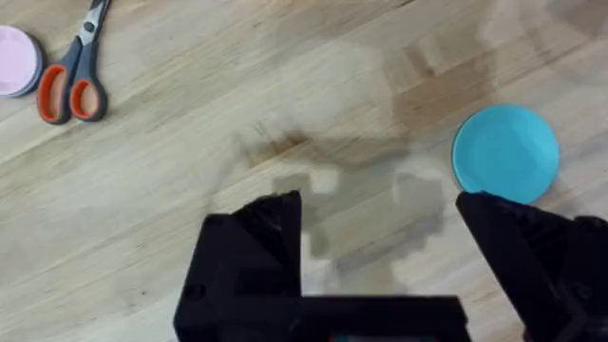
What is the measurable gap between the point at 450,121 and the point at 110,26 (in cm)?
41.2

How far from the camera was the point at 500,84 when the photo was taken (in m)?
0.392

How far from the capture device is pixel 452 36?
39.4 cm

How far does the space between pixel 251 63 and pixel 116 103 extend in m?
0.167

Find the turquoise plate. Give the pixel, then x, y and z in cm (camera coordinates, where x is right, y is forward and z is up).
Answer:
[505,153], at (22.9, 38.6, 2.4)

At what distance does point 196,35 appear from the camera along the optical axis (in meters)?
0.405

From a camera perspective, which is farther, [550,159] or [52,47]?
[52,47]

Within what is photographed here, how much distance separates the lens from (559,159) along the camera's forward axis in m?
0.389

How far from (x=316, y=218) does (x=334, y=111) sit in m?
0.124

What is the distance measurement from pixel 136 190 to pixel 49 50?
0.197 metres

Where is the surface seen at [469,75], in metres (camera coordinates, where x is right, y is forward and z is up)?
(0.191, 0.393, 0.112)

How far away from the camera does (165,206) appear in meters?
0.406

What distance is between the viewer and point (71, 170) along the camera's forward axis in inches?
16.17

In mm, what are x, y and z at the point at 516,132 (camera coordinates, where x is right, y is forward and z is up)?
(240, 385, 47)

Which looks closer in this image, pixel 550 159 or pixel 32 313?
pixel 550 159

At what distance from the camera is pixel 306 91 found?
400 mm

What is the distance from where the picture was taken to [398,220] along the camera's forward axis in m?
0.396
